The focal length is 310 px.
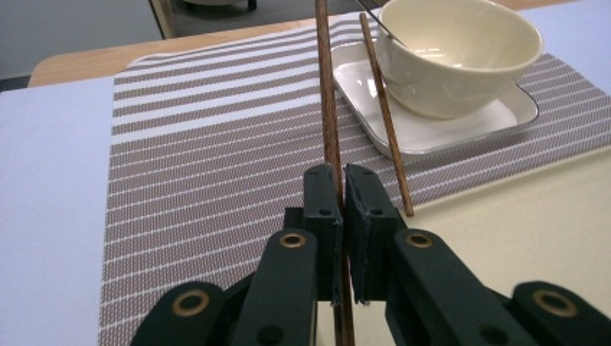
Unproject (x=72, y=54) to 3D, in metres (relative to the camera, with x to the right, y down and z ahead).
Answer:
(-0.275, -0.140, 0.365)

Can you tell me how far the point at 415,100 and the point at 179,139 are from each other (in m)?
0.189

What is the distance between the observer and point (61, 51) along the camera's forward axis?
1.126m

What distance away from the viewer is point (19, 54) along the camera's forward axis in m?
1.080

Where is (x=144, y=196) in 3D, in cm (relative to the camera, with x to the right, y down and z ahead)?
(-11.2, 1.6, 21.6)

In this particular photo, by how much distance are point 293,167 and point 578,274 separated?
0.620 feet

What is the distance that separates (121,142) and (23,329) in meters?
0.136

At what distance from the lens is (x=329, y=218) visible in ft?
0.248

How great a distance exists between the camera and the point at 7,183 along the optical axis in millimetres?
221

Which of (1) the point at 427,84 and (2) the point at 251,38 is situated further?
(2) the point at 251,38

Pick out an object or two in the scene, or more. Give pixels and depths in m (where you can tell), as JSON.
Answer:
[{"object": "dark wooden chopstick", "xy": [327, 101]}, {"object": "large beige tray", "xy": [519, 216], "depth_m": 0.207}, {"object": "white square plate", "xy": [446, 133], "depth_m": 0.255}, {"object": "striped placemat", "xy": [201, 166], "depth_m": 0.233}, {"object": "cream bowl", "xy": [461, 55], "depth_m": 0.286}]

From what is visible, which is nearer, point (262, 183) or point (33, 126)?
point (262, 183)

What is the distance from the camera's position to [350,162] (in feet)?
0.784

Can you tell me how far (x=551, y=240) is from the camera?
198mm

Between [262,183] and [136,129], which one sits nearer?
[262,183]

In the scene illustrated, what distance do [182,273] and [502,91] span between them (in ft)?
0.819

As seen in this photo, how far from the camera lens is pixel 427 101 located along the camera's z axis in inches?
9.31

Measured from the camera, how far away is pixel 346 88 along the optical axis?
0.960 feet
